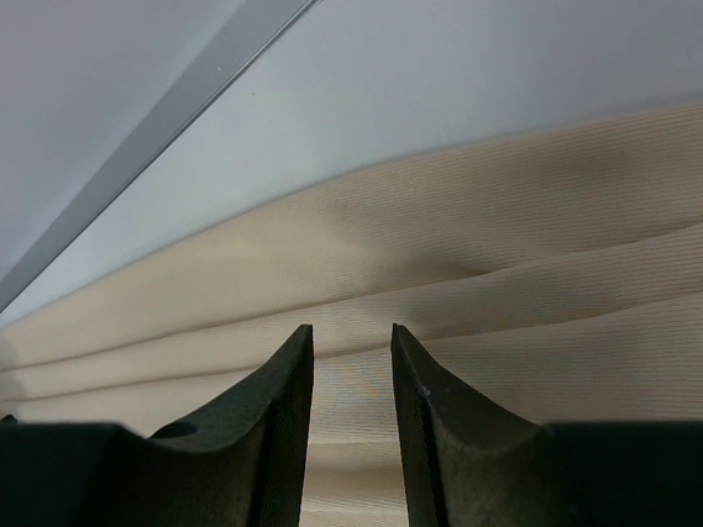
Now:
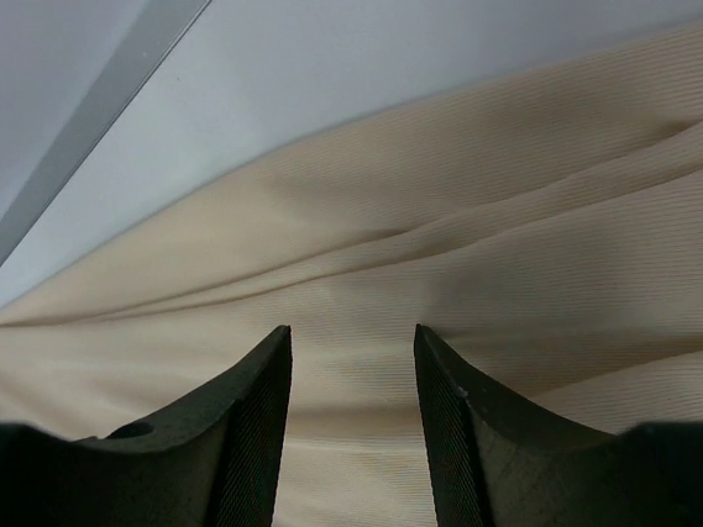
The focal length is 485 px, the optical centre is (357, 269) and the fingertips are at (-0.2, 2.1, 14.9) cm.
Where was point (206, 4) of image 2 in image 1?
[291, 22]
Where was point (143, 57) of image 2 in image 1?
[218, 72]
